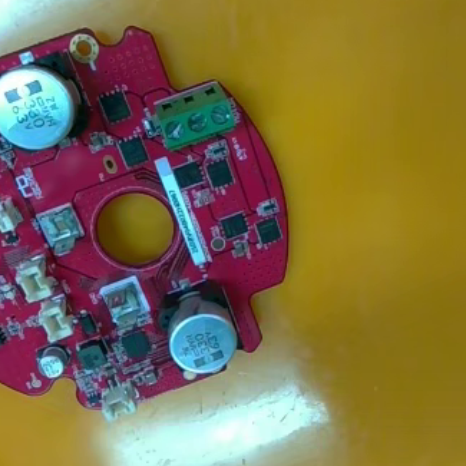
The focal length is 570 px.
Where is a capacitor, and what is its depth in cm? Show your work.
Pixel: (30, 108)
Opposite edges: (19, 147), (45, 68)
Size in pixels = √((45 − 19)² + (147 − 68)²) = 83 px
Physical size ≈ 1.6 cm
Depth = focal length × physical size / size in pixels = 570 × 1.6 / 83 = 11.0 cm
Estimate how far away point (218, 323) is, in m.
0.130
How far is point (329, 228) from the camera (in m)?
0.146
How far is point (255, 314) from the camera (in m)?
0.156
